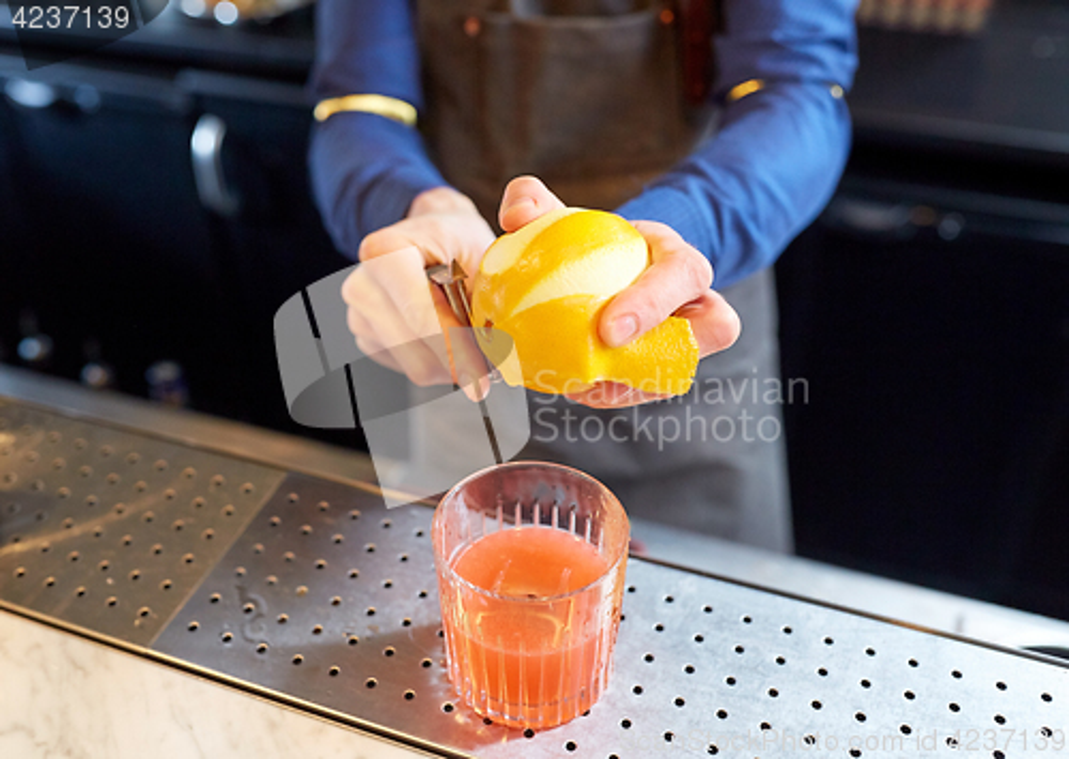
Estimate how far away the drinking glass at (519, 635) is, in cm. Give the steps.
Edge pixels: (529, 462), (531, 729)
Physical size: about 17.7 cm
Size in the image = sqrt((531 - 529)^2 + (729 - 462)^2) = 267 px
Focal length: about 910 px
Distance = focal length * physical size / size in the image = 910 * 17.7 / 267 = 60.3 cm
